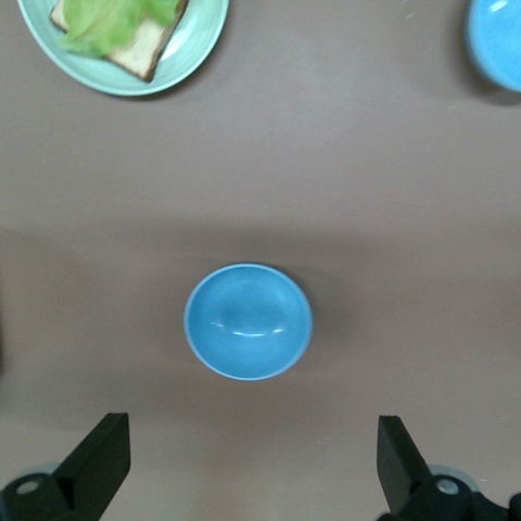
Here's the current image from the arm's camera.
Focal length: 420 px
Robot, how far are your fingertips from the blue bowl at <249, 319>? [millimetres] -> 331 mm.
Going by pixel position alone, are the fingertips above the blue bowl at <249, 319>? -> No.
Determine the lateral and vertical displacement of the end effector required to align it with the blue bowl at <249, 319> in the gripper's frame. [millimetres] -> 29 mm to the left; 30 mm down.
